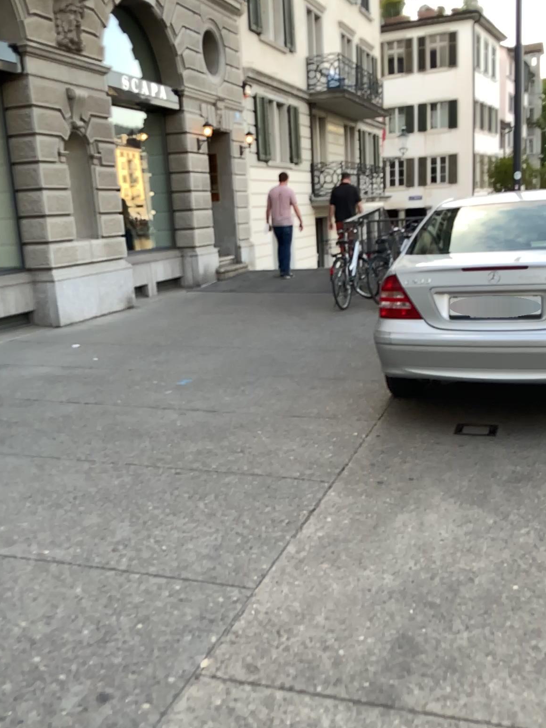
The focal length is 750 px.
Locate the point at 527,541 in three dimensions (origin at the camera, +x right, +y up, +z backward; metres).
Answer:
(1.05, -0.73, -3.10)

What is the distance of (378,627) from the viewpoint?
2.52 meters

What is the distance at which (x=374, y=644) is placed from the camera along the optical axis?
7.96 ft

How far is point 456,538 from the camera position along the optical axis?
316 cm

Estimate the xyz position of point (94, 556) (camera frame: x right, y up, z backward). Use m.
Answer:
(-0.74, -0.80, -3.14)

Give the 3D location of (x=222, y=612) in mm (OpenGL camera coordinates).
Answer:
(-179, -881, -2660)

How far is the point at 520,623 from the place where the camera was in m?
2.50

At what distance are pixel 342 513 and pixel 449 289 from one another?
5.35 feet

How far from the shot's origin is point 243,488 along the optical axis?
12.6 ft

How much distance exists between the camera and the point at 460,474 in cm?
391

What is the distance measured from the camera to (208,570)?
2977 millimetres

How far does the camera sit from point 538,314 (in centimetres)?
428

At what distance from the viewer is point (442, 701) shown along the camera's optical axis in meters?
2.14
